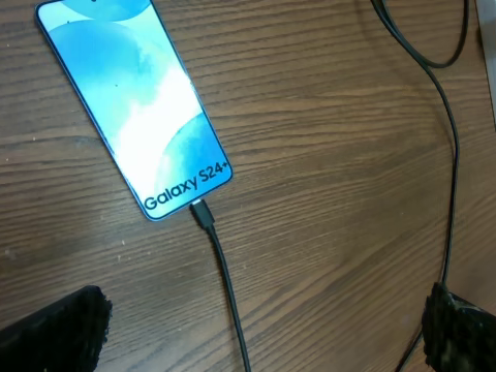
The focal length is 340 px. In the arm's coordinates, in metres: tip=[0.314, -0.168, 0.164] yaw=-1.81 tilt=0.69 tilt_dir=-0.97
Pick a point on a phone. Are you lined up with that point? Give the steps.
Phone: pixel (107, 36)
Where the gripper would land if it went straight down: (154, 238)
Gap right in the image ~ -0.036 m
Gap up in the image ~ 0.139 m
Image right, in the arm's axes = (cos(yaw), sin(yaw)) = (cos(-1.81), sin(-1.81)) = (-0.237, -0.972)
Image up, in the arm's axes = (-sin(yaw), cos(yaw)) = (0.972, -0.237)
Move = gap right * image right + gap up * image up = -0.036 * (-0.237, -0.972) + 0.139 * (0.972, -0.237) = (0.144, 0.002) m
Target = tip + move = (0.314, -0.168) + (0.144, 0.002) = (0.458, -0.166) m
Distance to move = sqrt(0.144**2 + 0.002**2) = 0.144 m
Lined up (within 0.02 m)? 0.144 >= 0.02, so no
